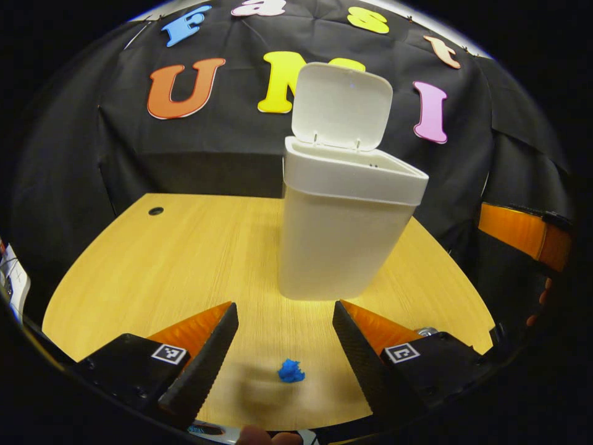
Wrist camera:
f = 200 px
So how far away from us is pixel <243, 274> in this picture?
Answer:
approx. 350 millimeters
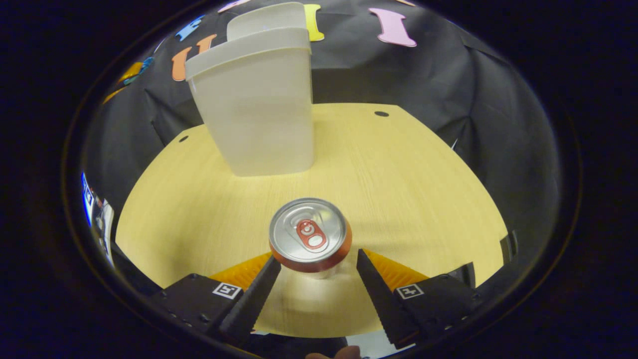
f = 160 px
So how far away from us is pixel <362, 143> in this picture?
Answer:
approx. 348 millimeters
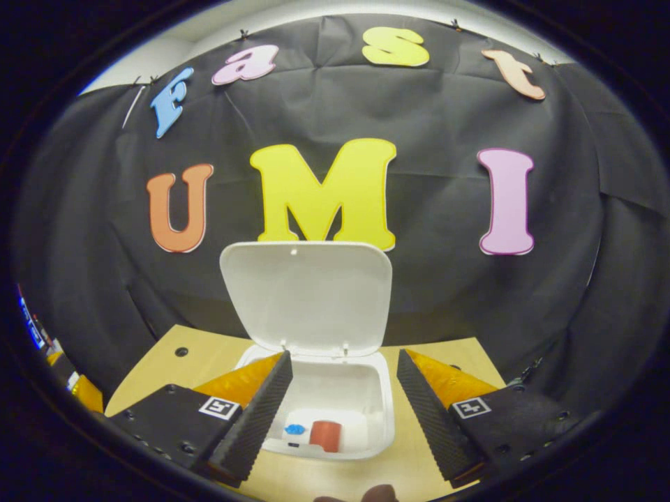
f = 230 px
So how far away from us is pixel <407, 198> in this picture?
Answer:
approx. 465 millimeters
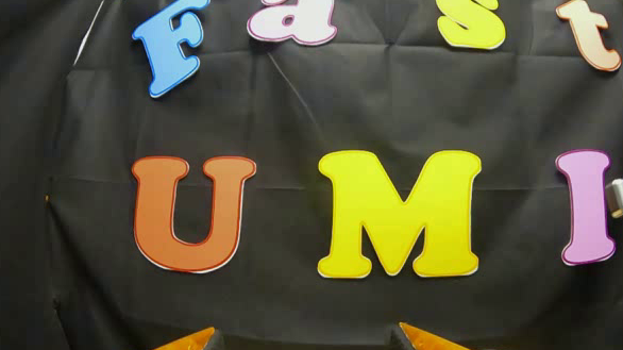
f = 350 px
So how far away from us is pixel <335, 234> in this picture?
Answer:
approx. 658 millimeters
